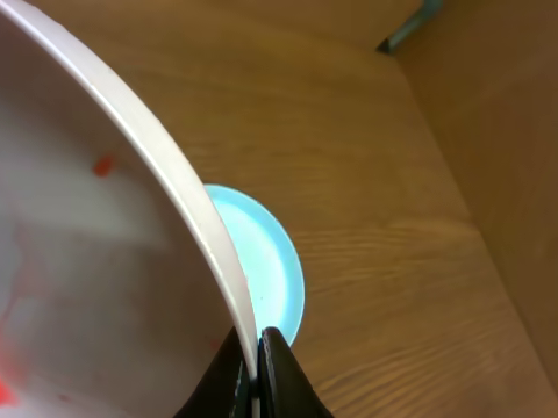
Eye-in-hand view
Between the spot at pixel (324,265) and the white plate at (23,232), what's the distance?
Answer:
40.3 cm
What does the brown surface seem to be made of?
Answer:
It seems to be made of wood.
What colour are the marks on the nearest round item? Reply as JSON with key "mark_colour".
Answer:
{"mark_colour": "red"}
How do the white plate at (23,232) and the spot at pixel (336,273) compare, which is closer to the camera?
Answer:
the white plate at (23,232)
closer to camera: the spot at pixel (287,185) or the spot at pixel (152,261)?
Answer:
the spot at pixel (152,261)
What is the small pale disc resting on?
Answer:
A brown tabletop
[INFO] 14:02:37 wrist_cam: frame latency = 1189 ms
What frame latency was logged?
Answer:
The logged frame latency was 1189 ms.
